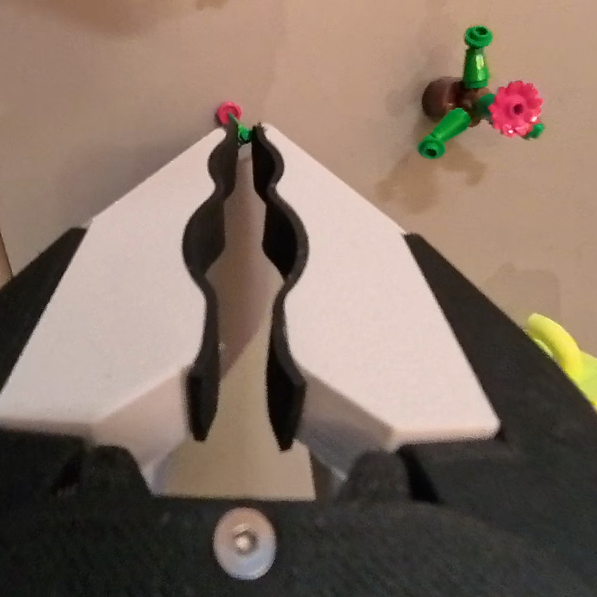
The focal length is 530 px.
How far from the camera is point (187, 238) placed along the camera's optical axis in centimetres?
9.2

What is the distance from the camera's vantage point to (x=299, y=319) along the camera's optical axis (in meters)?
0.081

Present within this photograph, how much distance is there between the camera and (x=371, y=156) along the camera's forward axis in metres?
0.174

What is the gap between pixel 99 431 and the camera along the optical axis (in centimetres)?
6.7

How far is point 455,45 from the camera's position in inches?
6.50

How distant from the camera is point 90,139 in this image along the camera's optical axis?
0.482ft

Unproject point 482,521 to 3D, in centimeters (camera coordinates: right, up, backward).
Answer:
(1.9, -2.1, -6.4)

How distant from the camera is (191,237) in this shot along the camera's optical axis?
9.4cm

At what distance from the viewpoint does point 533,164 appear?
192mm

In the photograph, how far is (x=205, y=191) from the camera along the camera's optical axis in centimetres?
10.1

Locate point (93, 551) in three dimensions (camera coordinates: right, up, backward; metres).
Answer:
(-0.019, -0.022, -0.054)
